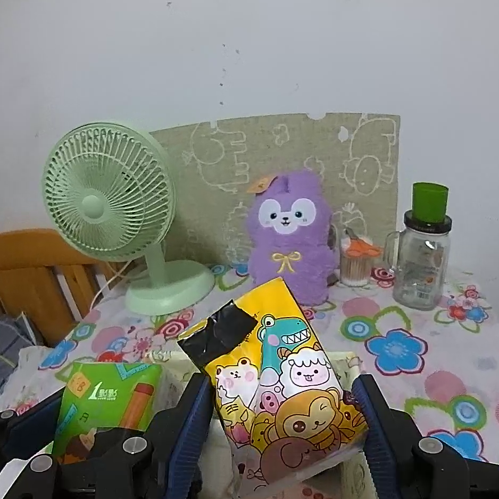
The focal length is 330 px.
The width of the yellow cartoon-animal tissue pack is 4 centimeters.
